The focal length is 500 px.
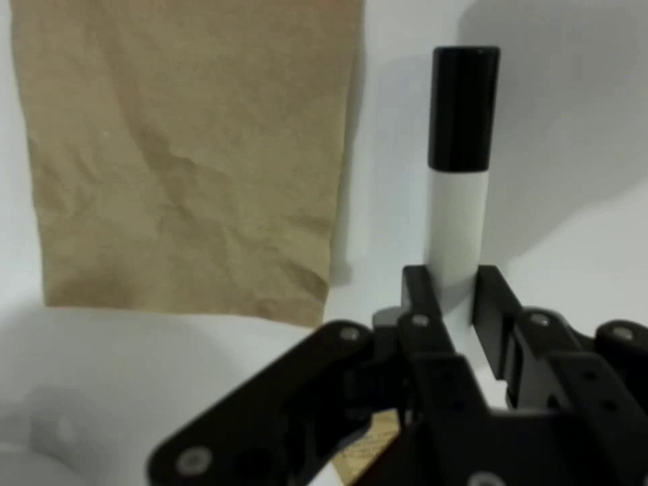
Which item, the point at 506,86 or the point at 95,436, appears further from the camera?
the point at 95,436

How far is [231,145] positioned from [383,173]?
0.051 m

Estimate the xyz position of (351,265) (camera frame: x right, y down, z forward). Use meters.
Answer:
(0.010, 0.008, 0.183)

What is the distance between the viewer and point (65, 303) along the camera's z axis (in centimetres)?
18.3

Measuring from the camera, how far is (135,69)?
0.155 meters

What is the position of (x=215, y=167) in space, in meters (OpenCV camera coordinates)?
(-0.035, -0.025, 0.166)

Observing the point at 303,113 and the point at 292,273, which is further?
the point at 292,273

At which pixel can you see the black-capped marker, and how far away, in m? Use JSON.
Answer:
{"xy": [462, 121], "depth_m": 0.136}

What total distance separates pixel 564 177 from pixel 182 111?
0.130 metres

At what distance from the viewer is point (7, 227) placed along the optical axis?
181 millimetres

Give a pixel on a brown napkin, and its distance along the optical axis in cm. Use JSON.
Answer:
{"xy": [194, 155], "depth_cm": 16.4}

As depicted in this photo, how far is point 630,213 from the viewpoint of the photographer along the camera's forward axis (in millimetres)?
173

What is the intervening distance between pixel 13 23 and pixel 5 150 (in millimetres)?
41

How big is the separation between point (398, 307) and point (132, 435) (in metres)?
0.139

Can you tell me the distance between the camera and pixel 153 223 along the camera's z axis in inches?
6.83

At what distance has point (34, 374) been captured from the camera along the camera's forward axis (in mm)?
208

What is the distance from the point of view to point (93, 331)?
198 mm

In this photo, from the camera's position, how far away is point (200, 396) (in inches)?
8.26
